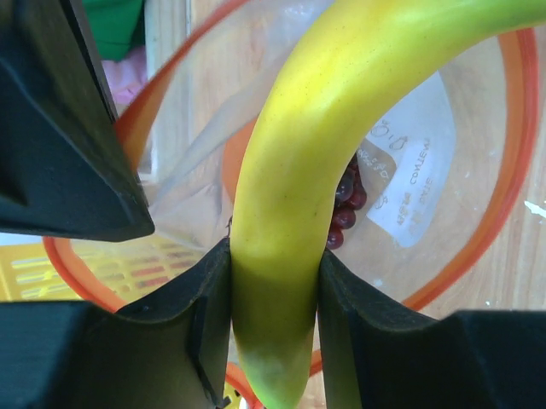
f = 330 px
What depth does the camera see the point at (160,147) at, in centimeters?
Roughly 40.6 cm from the viewpoint.
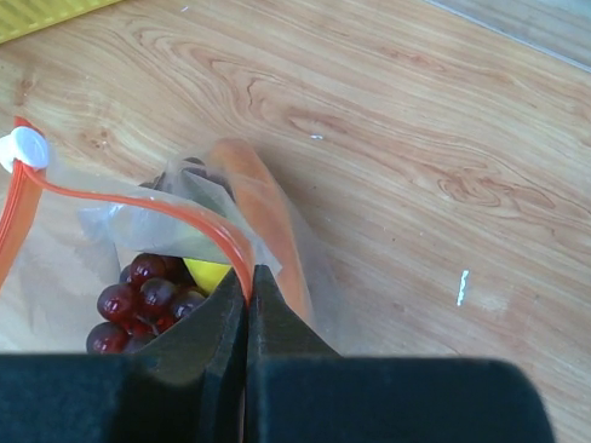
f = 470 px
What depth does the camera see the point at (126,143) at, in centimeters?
Roughly 38.5 cm from the viewpoint.
